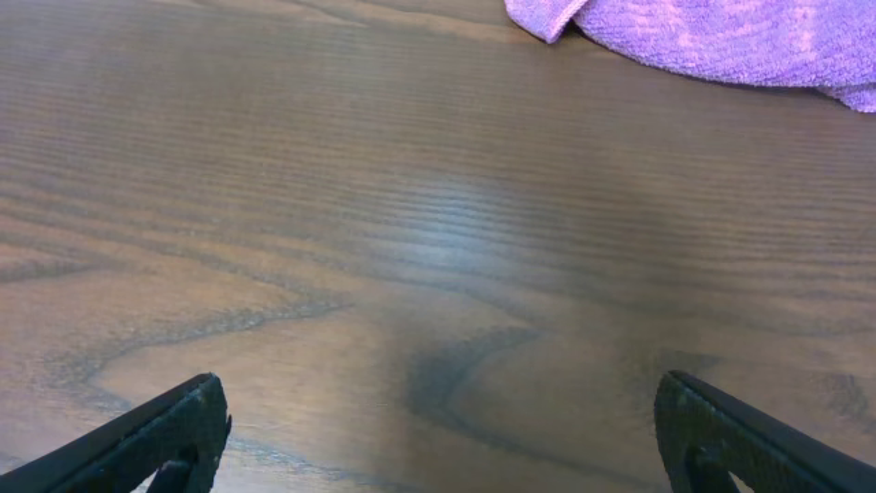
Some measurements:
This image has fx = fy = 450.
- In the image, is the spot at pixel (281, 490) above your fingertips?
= no
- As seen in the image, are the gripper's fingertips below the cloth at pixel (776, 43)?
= yes
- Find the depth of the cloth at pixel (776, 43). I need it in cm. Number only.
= 25
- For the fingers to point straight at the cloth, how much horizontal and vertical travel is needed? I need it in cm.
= 19 to the right, then 7 up
